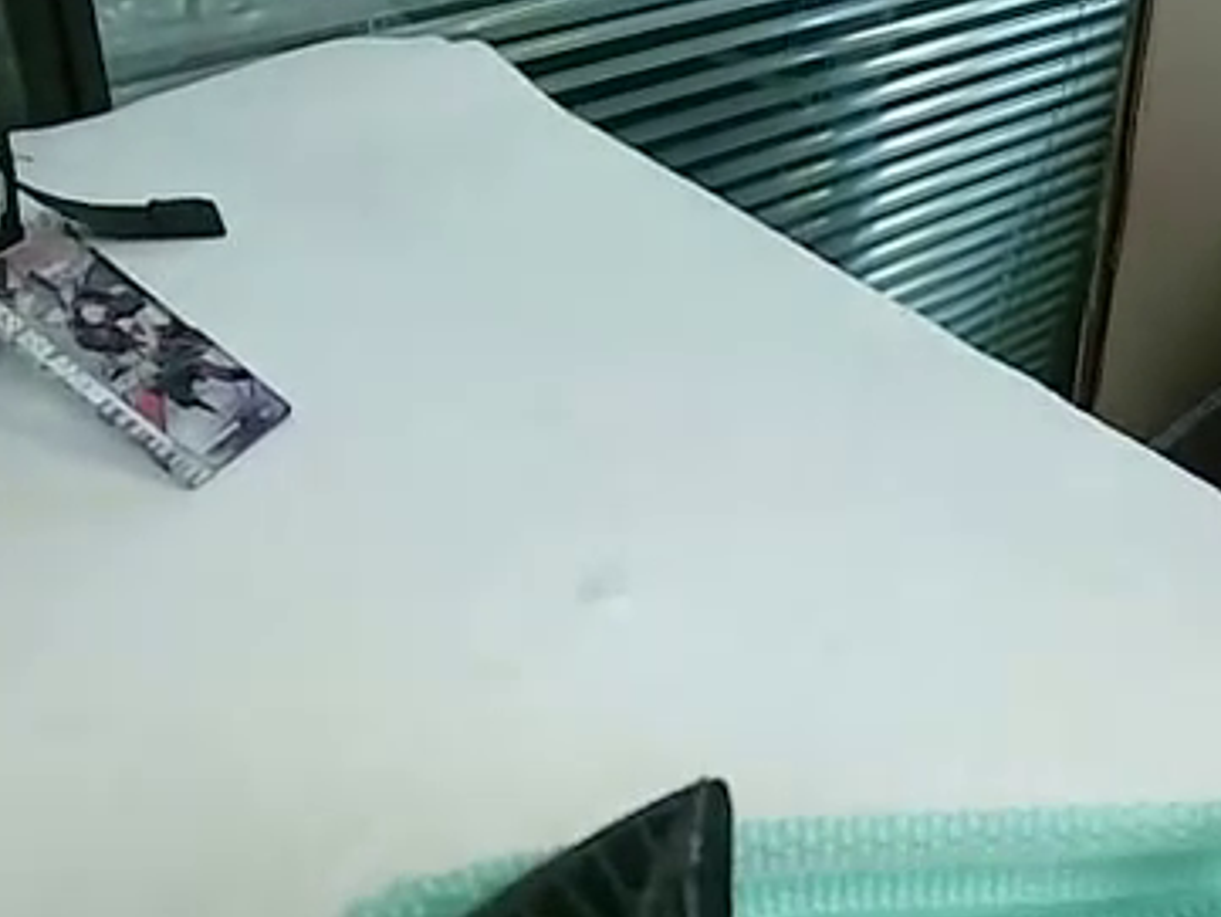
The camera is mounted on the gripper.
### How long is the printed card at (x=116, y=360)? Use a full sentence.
In the real world, the longest dimension of the printed card at (x=116, y=360) is about 9.5 centimeters.

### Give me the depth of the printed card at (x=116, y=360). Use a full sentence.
The distance between the lens and the printed card at (x=116, y=360) is 46.8 centimeters.

